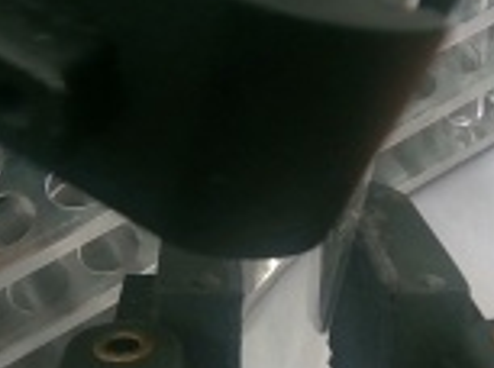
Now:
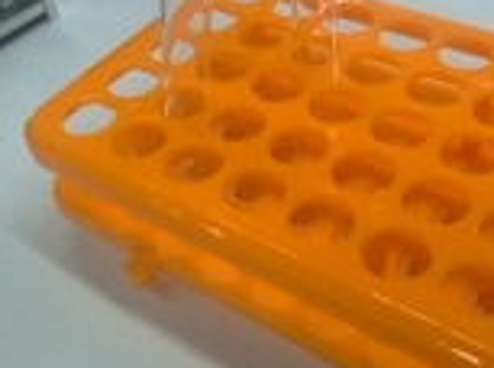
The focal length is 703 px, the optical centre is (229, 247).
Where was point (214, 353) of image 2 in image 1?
out of view
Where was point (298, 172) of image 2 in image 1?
out of view
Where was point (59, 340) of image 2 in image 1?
out of view
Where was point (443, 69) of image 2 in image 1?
out of view
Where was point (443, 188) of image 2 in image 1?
out of view
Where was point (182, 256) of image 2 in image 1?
out of view
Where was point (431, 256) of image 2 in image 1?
out of view
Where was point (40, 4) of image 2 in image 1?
out of view
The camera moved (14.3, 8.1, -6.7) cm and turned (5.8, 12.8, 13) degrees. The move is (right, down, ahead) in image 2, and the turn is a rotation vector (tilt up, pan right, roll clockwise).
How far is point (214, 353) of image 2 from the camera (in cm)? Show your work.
Match in image 1: out of view, so can't triangulate
Estimated depth ≈ 22.2 cm
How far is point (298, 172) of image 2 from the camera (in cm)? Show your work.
Match in image 1: out of view, so can't triangulate
Estimated depth ≈ 20.2 cm
